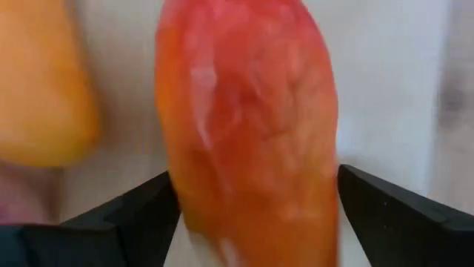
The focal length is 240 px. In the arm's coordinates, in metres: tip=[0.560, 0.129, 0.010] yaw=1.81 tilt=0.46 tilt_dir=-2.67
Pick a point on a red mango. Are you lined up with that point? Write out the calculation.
Red mango: pixel (248, 126)
Going straight down, the gripper lands at: (259, 175)
Error right in the image ≈ -0.004 m
Error up in the image ≈ 0.018 m
Image right, in the arm's axes = (cos(yaw), sin(yaw)) = (cos(1.81), sin(1.81)) = (-0.237, 0.972)
Image up, in the arm's axes = (-sin(yaw), cos(yaw)) = (-0.972, -0.237)
Move = error right * image right + error up * image up = -0.004 * (-0.237, 0.972) + 0.018 * (-0.972, -0.237) = (-0.017, -0.008) m
Target = tip + move = (0.560, 0.129) + (-0.017, -0.008) = (0.543, 0.121) m
Distance to move = sqrt((-0.017)^2 + (-0.008)^2) = 0.019 m
Lined up (within 0.02 m)? 0.019 < 0.02, so yes
